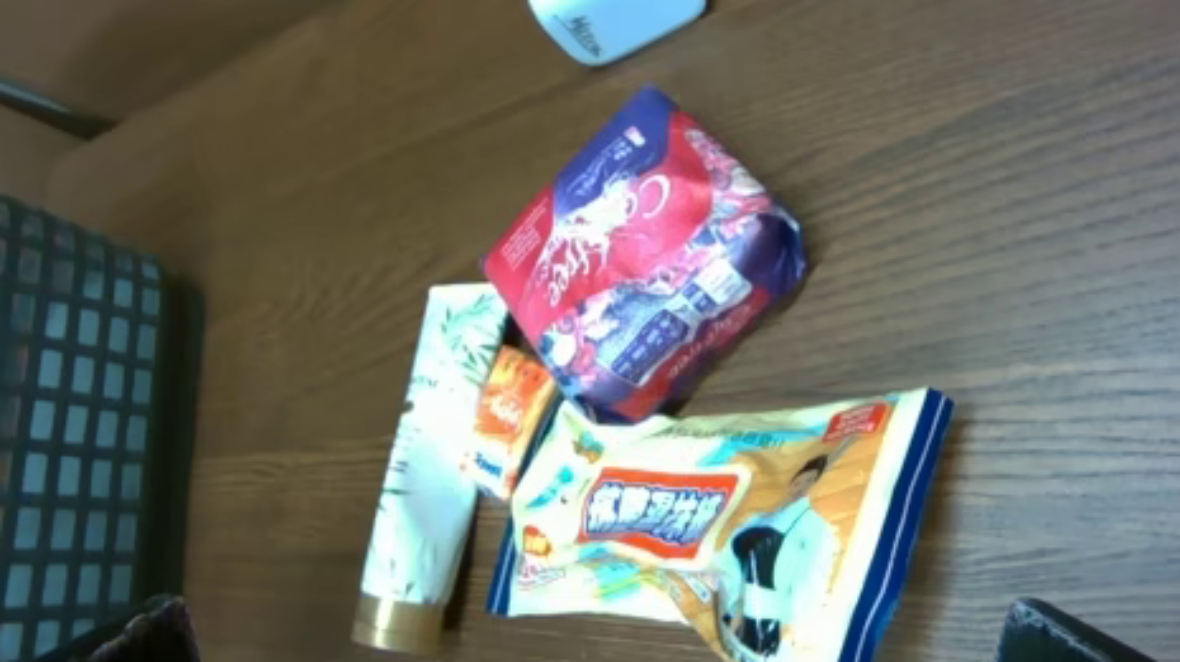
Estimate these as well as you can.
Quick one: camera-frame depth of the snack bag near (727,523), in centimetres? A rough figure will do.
Approx. 32 centimetres
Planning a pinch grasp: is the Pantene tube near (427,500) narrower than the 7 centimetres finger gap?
Yes
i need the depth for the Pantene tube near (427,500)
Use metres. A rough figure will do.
Approx. 0.45 metres
